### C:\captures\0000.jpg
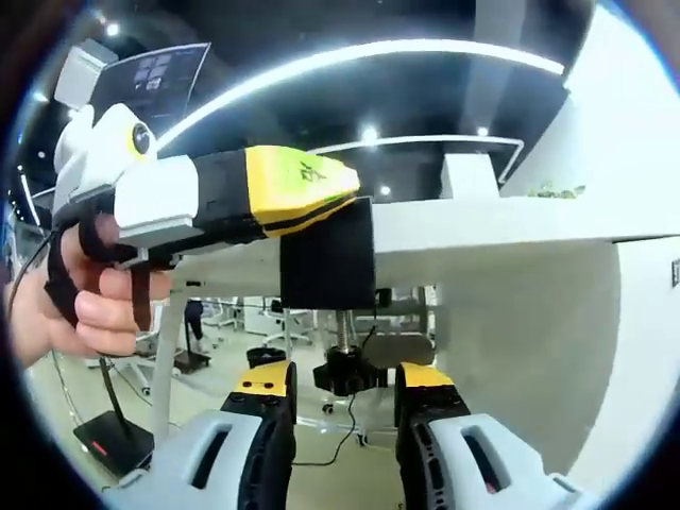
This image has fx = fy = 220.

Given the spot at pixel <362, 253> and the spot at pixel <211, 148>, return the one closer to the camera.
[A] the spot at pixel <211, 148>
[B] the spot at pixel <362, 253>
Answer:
[B]
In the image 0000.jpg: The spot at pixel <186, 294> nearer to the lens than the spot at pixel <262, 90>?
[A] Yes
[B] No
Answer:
[A]
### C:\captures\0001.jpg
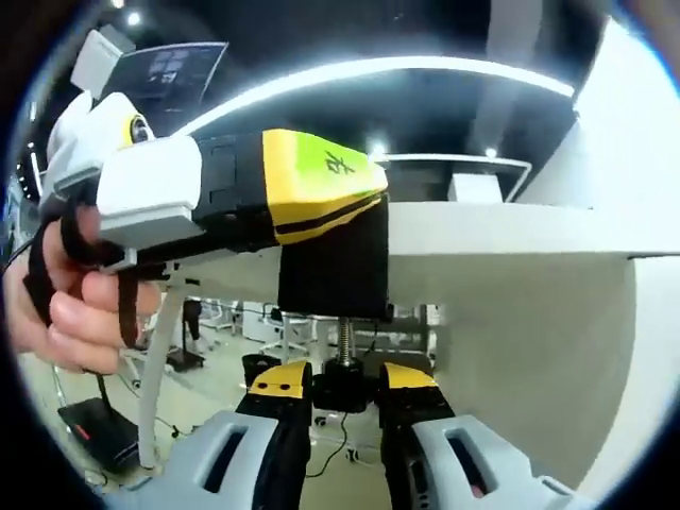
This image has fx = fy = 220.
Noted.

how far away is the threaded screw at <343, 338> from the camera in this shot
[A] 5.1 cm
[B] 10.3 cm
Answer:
[B]
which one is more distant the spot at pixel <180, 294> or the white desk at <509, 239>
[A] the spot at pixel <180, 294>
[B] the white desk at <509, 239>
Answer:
[A]
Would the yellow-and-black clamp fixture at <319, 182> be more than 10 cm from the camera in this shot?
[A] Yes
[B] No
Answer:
[B]
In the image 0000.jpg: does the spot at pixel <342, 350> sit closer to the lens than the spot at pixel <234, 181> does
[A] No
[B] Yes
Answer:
[A]
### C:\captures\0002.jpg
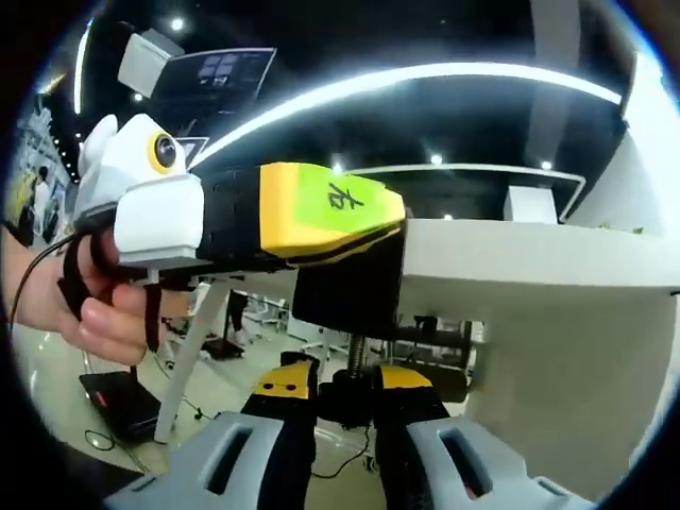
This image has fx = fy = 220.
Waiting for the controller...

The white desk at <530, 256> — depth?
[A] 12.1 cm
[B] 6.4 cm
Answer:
[B]
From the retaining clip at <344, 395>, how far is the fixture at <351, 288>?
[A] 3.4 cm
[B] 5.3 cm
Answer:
[B]
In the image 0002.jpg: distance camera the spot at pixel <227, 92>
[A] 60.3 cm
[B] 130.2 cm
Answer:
[A]
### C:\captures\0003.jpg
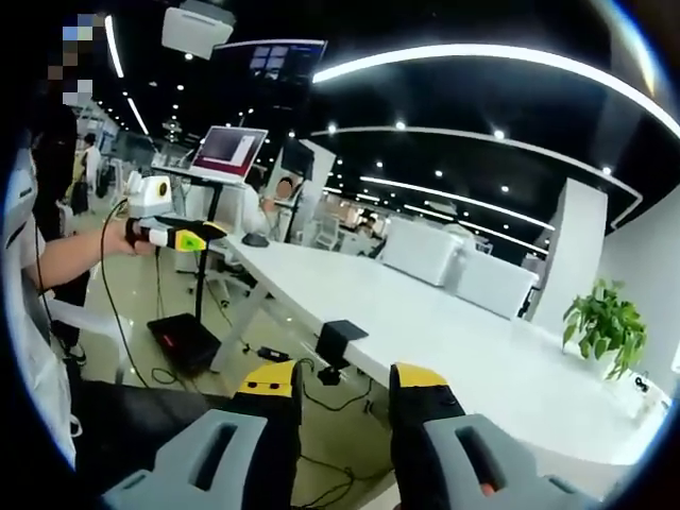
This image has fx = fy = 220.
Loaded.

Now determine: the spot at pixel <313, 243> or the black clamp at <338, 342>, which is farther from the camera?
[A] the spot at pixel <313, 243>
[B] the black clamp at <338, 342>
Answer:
[A]
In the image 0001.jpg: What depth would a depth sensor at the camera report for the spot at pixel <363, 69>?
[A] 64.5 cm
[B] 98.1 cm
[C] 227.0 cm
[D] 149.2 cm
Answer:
[D]
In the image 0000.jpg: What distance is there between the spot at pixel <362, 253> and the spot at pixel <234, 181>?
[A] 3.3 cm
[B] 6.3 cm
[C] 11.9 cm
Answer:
[B]
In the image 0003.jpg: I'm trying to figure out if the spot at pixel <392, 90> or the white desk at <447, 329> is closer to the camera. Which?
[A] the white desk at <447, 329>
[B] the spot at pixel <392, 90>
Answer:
[A]
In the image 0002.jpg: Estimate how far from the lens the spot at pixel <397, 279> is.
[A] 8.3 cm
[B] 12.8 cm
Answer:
[A]
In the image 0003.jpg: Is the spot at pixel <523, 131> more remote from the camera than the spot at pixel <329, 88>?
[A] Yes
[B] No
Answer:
[B]
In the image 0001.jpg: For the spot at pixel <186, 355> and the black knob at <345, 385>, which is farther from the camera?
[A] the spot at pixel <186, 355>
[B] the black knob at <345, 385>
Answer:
[A]
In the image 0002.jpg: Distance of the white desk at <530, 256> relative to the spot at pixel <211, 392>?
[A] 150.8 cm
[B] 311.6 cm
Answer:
[A]
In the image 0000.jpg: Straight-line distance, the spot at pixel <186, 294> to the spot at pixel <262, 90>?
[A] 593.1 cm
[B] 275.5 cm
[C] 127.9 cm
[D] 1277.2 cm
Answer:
[B]
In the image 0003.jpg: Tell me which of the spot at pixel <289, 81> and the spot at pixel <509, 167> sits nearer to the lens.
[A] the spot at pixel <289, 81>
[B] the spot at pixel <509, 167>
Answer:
[A]
